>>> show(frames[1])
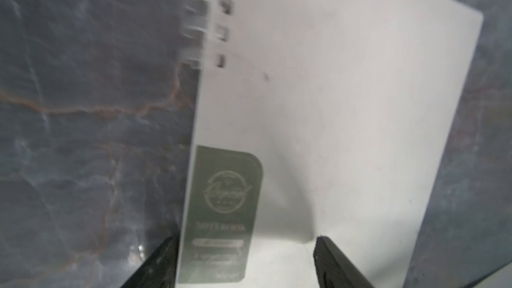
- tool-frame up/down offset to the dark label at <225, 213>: 0.013 meters up.
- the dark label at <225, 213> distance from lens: 0.098 meters.
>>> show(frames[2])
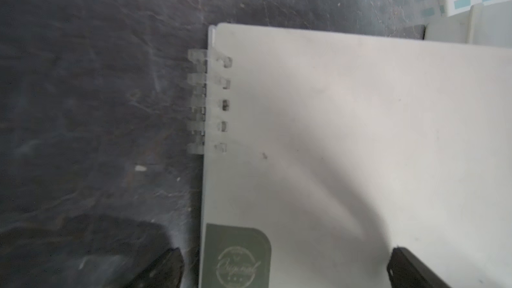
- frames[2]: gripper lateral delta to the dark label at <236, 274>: 0.022 meters to the left.
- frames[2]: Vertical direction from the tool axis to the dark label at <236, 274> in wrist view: Down.
